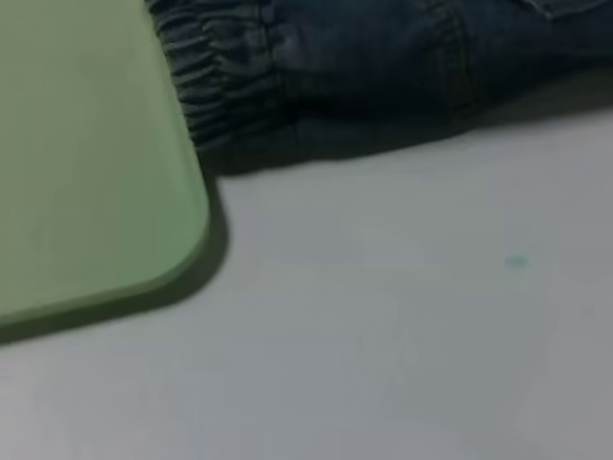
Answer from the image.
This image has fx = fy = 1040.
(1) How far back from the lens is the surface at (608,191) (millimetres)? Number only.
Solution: 368
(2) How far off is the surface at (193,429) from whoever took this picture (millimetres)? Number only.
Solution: 321
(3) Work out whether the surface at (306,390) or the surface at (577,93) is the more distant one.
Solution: surface at (577,93)
